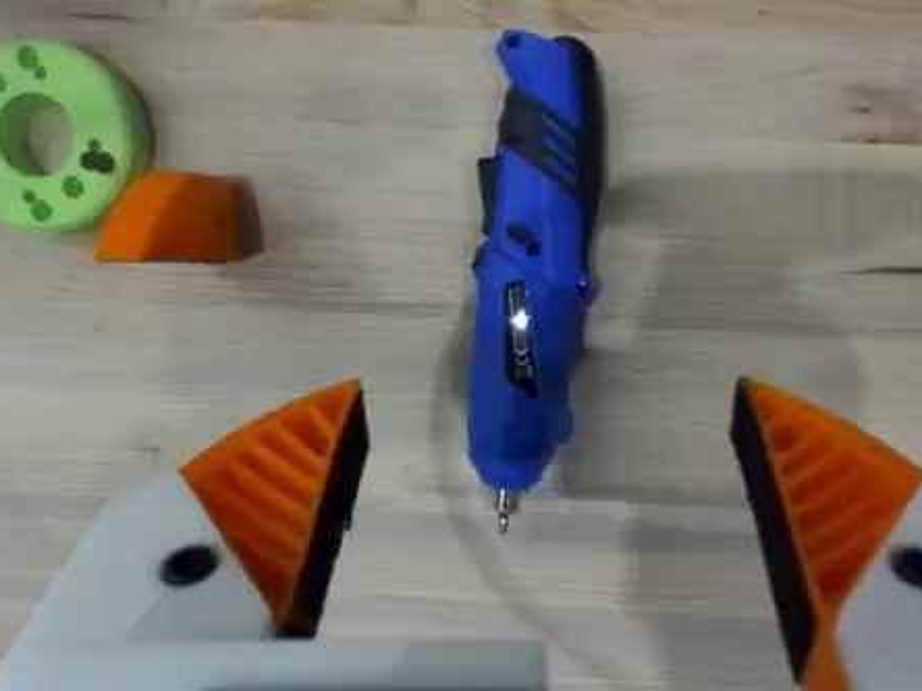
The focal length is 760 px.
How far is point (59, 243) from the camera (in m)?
0.377
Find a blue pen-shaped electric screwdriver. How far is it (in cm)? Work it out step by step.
Position in the image: (540, 175)
Edge pixels: (477, 279), (597, 287)
Span in the image = √((597 - 477)² + (287 - 279)²) = 120 px
Physical span ≈ 5.4 cm
Distance from the camera = focal length · physical span / span in the image = 760 · 5.4 / 120 = 34.2 cm
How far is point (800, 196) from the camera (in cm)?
36.0
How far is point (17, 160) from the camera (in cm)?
35.9
